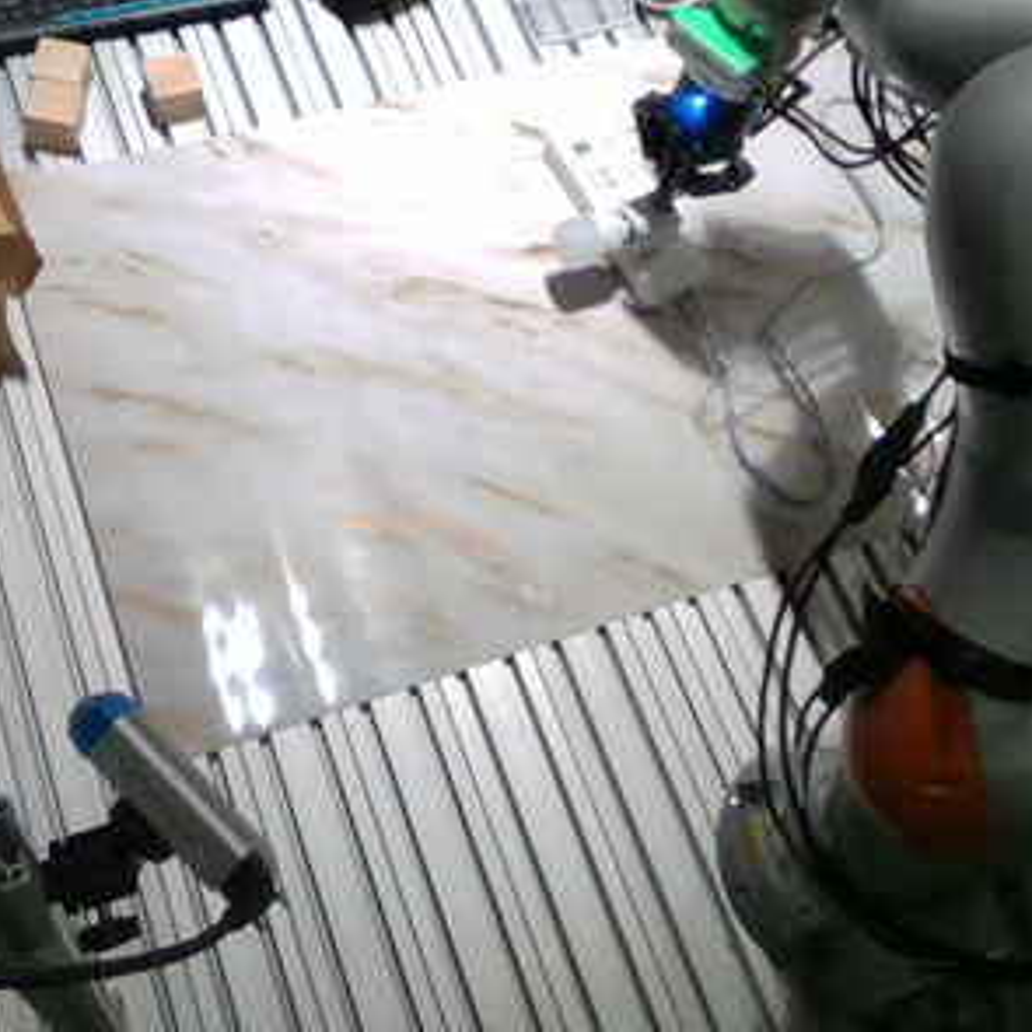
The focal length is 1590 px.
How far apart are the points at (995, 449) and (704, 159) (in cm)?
54.4
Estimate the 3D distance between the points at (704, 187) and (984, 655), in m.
0.595
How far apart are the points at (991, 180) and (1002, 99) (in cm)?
4.5
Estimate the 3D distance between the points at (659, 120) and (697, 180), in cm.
6.4
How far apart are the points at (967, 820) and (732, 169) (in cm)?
63.3
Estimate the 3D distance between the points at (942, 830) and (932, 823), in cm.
0.8
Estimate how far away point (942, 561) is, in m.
0.961
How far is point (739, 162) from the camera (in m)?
1.383
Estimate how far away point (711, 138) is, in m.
1.382
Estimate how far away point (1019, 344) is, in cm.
87.0
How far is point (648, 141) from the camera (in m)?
1.434
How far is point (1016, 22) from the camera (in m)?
0.950
